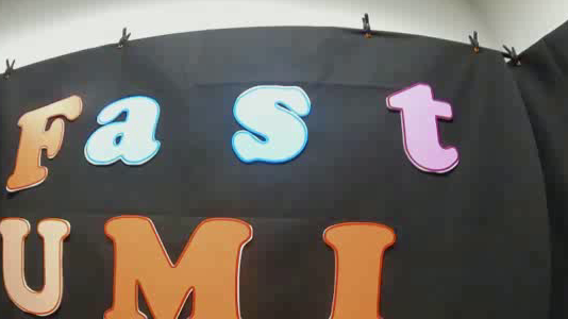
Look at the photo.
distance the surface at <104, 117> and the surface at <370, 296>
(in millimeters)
They're about 852 mm apart.

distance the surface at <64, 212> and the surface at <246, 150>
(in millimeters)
They're about 501 mm apart.

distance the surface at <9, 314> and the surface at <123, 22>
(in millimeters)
They're about 1167 mm apart.

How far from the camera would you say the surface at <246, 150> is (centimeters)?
Around 81.2 cm.

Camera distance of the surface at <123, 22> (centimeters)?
Close to 110.8 cm.

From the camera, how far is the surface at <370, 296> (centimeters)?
Roughly 65.6 cm.

